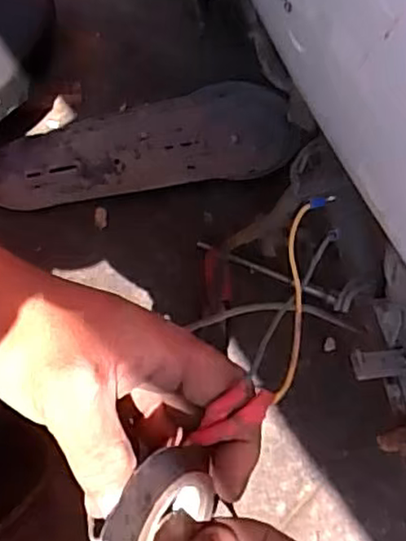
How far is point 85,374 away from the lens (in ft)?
0.85

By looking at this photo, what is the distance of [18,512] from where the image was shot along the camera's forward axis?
0.68 metres

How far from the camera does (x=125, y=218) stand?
0.86 meters

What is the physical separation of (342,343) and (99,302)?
0.56 metres

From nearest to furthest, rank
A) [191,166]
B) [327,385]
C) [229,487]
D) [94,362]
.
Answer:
[94,362]
[229,487]
[327,385]
[191,166]

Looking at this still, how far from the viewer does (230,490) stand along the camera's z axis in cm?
29.7

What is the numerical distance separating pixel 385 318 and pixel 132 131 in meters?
0.52

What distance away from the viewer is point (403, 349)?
52.1cm

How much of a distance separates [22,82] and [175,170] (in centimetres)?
24.3

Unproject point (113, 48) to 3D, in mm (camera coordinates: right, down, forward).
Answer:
(-147, -366, 1012)

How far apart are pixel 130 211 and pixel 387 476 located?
0.44 m

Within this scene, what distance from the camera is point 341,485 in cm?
74.0

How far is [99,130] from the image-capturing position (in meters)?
0.91

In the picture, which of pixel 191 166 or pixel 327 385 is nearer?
pixel 327 385

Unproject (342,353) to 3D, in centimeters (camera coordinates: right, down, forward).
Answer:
(16.6, 9.7, 80.3)

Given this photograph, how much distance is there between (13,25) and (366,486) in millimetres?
747

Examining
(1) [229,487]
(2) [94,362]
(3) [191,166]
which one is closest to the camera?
(2) [94,362]

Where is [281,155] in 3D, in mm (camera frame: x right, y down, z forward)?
(107, -162, 890)

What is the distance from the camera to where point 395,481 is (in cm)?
75.0

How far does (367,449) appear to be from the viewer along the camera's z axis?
75.7 cm

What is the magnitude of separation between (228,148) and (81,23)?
0.36 m
